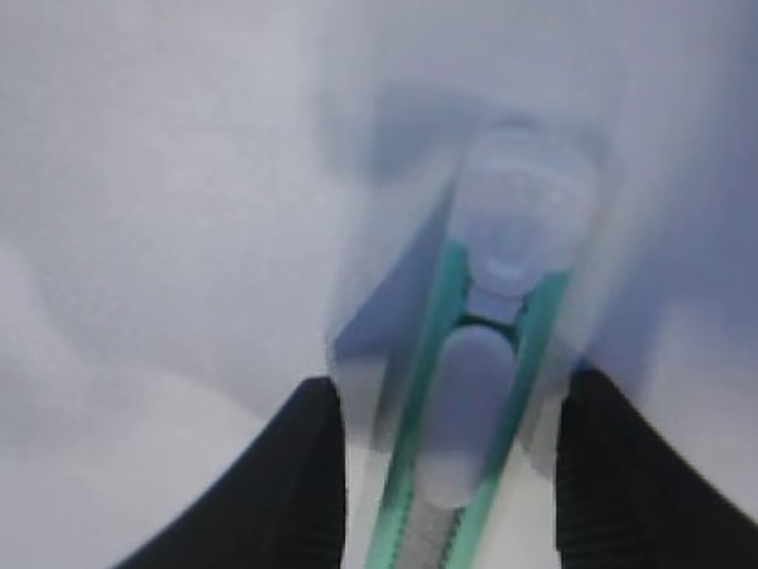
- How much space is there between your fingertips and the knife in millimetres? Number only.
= 18
